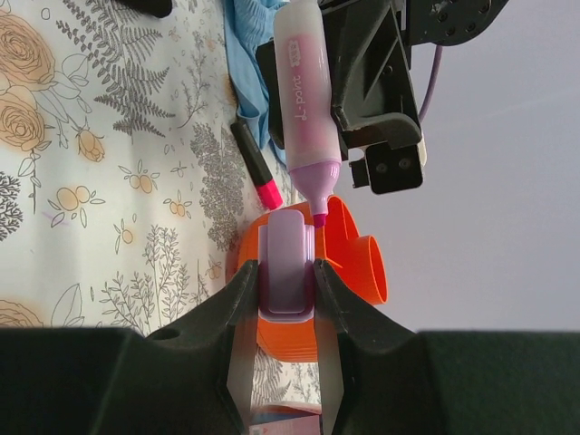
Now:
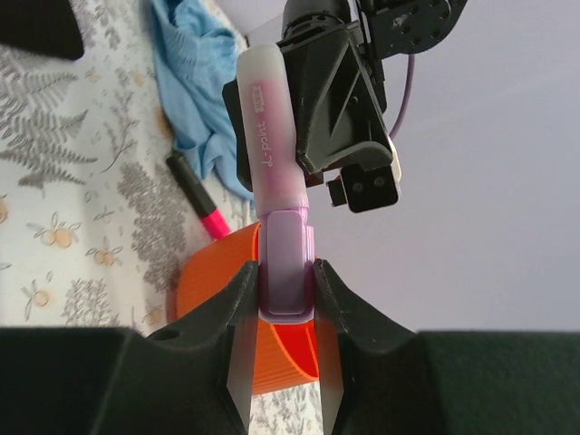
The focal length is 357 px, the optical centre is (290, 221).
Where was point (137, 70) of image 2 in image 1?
[210, 35]
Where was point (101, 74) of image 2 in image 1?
[180, 35]
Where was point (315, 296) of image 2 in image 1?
on the gripper
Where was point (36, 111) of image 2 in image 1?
[129, 62]
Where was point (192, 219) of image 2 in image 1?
[249, 186]
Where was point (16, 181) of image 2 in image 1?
[112, 125]
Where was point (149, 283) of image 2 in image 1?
[212, 239]
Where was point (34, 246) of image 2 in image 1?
[124, 187]
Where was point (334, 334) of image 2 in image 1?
on the gripper
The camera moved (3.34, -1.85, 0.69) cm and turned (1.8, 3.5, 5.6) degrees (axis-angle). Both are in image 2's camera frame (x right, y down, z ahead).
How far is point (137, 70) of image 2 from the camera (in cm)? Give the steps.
In image 1: (210, 35)
Lens distortion: small
With the camera's turn undone = (210, 35) rotated by (-1.8, -3.5, -5.6) degrees = (171, 56)
Shift in x = 171 - 137 = 34 px
Pixels from centre = 171 - 290 = -119 px
Depth = (focal length * move right - pixels from centre * move ahead) / shift = (357 * 3.34 - (-119) * 0.69) / 34 = (1192.38 - (-82.11)) / 34 = 1274.49 / 34 = 37.5 cm
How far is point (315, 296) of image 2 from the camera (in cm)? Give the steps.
In image 1: it moves with the camera, so can't triangulate
Depth by eye ≈ 10.1 cm
